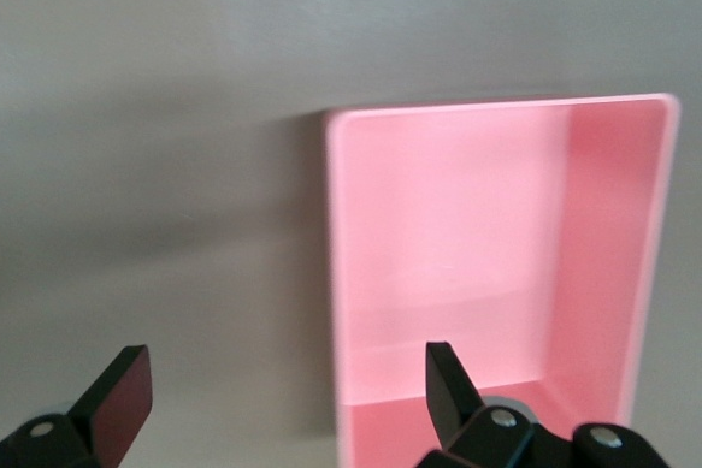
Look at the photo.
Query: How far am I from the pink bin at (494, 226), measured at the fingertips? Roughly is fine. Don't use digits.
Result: three hundred twenty-two millimetres
